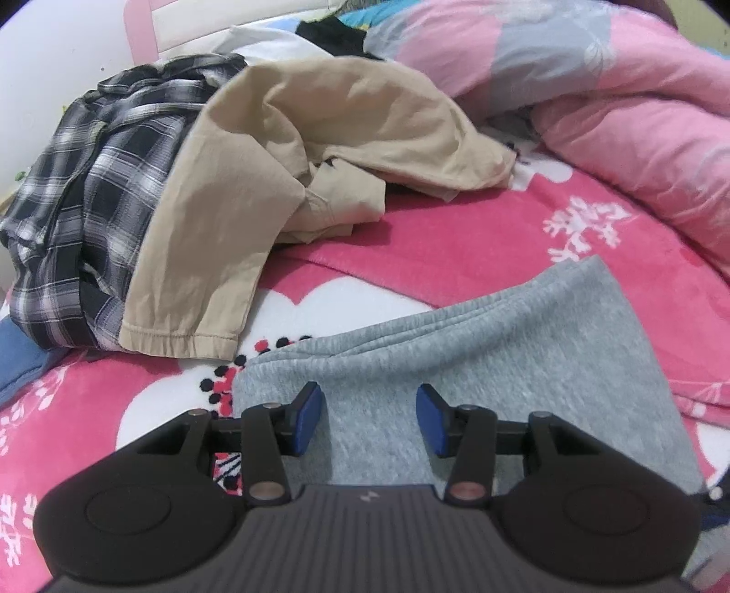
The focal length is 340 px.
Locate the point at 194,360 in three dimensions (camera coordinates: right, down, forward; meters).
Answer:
(-0.122, 0.034, 0.218)

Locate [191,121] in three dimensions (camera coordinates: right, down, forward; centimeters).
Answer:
(-14.4, -15.7, 22.1)

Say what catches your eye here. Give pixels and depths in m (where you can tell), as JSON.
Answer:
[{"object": "pink duvet", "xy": [616, 114], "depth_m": 0.246}, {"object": "folded grey garment", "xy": [502, 365]}, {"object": "pink bedspread", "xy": [456, 247], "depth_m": 0.261}, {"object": "plaid shirt", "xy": [82, 205], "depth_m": 0.185}]

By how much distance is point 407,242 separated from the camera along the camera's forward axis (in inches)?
10.57

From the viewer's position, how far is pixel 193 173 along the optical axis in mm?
171

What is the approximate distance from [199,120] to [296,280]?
0.452ft

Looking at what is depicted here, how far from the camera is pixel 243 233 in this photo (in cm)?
21.1

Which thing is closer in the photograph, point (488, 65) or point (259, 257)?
point (259, 257)

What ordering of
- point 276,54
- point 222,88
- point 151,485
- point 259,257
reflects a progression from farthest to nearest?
point 276,54 > point 259,257 > point 222,88 > point 151,485

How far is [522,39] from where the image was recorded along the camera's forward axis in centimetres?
25.1

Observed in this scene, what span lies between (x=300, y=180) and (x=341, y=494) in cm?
22.9

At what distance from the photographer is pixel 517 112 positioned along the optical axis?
0.355m

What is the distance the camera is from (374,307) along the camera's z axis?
231 millimetres

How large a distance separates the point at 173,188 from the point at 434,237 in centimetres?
19.8

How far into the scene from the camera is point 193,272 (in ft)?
0.645

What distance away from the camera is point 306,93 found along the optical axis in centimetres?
20.8

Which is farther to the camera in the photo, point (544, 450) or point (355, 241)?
point (355, 241)

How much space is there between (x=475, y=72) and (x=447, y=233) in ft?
0.714
